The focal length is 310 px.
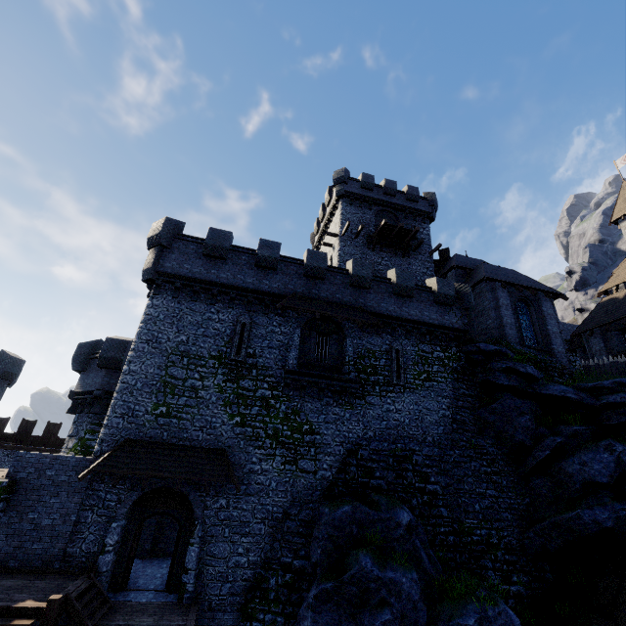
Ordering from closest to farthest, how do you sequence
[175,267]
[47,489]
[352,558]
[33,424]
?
[352,558] → [47,489] → [175,267] → [33,424]

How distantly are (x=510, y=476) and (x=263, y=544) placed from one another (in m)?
13.3

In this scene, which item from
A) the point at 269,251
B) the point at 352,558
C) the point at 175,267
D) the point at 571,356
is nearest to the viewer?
the point at 352,558

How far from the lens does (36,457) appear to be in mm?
12930

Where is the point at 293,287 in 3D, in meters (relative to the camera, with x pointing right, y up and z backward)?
(-1.15, 1.56, -18.86)

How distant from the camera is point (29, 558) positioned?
11680mm

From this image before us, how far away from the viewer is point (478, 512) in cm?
1569

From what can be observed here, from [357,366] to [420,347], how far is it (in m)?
4.52

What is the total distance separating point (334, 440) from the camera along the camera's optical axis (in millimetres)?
16141

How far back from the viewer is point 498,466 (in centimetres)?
1711

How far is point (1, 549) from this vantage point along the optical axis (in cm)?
1160

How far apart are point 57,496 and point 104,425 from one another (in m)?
2.88

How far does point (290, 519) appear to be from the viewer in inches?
553

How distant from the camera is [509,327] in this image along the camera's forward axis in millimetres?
21766

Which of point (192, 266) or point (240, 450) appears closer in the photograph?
point (240, 450)

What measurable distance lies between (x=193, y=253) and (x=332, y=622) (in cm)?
1755

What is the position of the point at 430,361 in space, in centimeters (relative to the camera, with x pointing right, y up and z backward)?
(734, -301, -1948)

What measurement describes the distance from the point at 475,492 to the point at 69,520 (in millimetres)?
18520

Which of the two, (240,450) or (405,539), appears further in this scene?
(240,450)

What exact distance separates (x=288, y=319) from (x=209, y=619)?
13.3 meters

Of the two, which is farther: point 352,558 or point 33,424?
point 33,424

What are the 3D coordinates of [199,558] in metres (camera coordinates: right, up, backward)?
(-4.70, -10.16, -12.92)

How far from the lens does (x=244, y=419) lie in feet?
51.0
